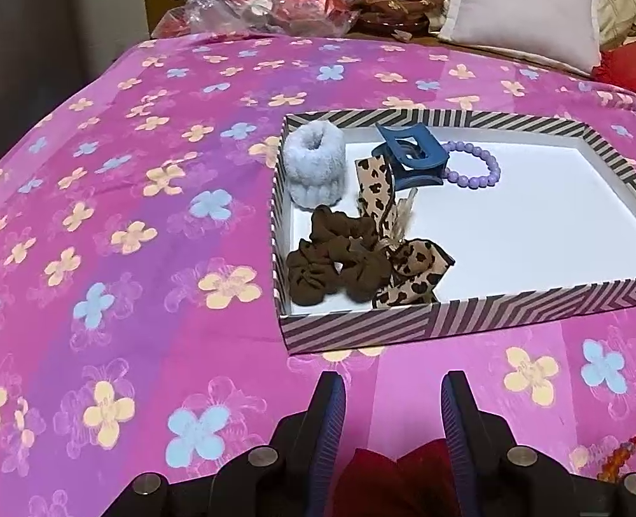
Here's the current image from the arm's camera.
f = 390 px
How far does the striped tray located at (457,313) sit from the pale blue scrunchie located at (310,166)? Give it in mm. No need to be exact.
143 millimetres
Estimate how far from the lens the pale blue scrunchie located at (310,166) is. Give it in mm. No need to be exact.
270 millimetres
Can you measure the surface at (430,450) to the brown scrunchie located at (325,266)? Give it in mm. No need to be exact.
116 millimetres
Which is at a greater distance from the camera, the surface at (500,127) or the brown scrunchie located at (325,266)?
the surface at (500,127)
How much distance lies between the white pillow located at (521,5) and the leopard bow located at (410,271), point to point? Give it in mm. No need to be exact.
893 millimetres
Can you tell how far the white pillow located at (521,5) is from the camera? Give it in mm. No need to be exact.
698 millimetres
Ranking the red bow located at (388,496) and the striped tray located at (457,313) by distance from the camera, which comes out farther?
the striped tray
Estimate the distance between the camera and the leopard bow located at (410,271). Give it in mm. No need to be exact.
203 millimetres
